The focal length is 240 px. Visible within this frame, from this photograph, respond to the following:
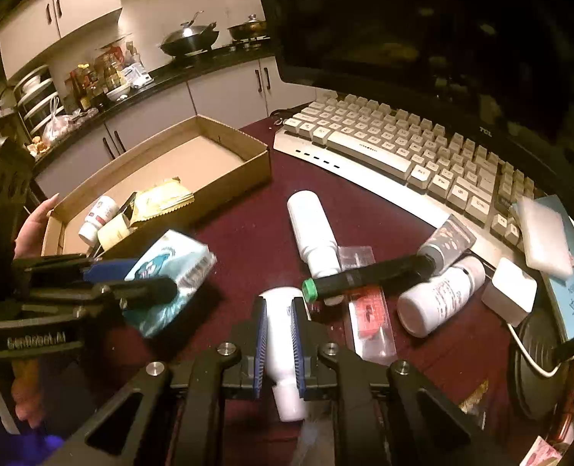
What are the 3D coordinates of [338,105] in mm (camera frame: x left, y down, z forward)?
(-77, -189, 307)

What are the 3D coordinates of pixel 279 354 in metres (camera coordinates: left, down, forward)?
(0.003, 0.062, 0.109)

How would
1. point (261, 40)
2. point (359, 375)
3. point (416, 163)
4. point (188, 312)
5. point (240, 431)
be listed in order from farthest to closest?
point (261, 40) > point (416, 163) > point (188, 312) > point (240, 431) > point (359, 375)

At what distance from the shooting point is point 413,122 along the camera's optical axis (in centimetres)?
26.3

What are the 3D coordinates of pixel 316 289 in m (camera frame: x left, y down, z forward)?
(-0.018, 0.033, 0.136)

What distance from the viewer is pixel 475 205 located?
180 mm

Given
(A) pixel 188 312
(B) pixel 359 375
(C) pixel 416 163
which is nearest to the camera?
(B) pixel 359 375

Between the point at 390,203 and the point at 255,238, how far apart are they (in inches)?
5.48

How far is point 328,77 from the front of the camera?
12.58 inches

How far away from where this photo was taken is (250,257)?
19.9cm

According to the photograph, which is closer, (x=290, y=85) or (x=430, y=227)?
(x=430, y=227)

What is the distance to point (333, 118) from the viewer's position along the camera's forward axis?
29.2 cm

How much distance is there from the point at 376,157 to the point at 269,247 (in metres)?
0.153

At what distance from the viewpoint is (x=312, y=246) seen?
0.171m

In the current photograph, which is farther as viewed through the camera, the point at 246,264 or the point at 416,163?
the point at 416,163

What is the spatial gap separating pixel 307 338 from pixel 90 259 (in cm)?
16.9

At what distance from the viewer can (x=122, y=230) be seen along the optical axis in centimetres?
18.0

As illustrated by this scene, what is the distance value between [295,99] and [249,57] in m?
0.403

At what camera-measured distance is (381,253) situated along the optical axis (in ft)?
0.621

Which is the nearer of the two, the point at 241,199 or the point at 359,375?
the point at 359,375

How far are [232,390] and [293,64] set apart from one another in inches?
17.65

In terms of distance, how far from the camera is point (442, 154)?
224 millimetres

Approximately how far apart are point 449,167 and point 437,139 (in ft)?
0.154
